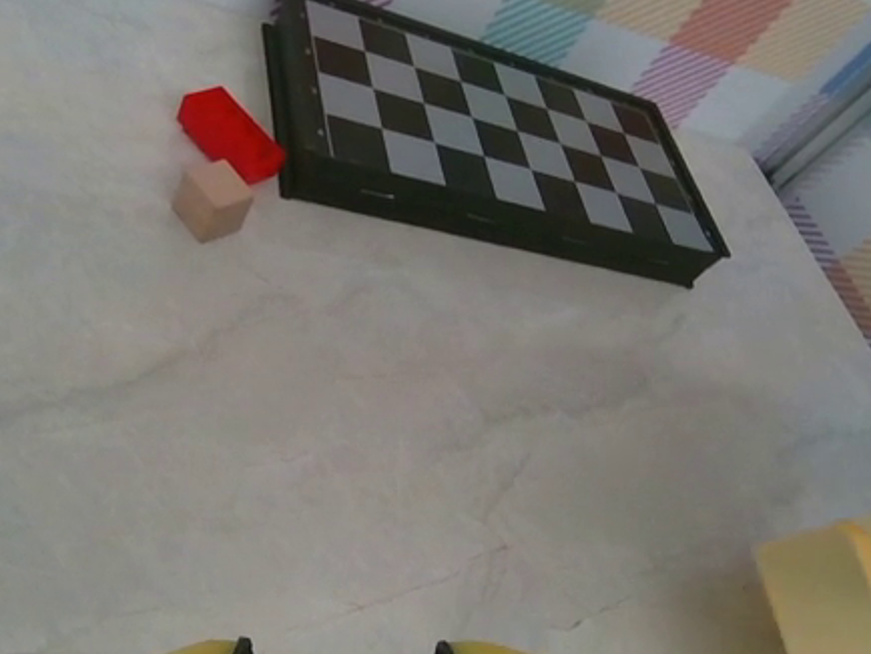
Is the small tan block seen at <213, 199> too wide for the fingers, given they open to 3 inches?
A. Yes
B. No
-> B
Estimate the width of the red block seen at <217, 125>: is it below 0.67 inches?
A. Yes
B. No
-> B
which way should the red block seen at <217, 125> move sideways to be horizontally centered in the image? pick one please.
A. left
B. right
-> B
